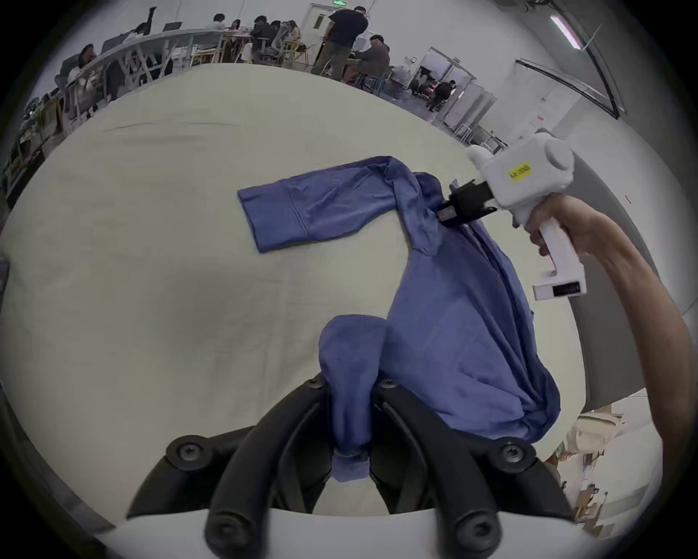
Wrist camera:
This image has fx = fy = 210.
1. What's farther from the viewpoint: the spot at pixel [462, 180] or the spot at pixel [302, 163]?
spot at pixel [462, 180]
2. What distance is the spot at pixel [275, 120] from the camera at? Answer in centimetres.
30.3
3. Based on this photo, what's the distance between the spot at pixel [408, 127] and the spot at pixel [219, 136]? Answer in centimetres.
65.2
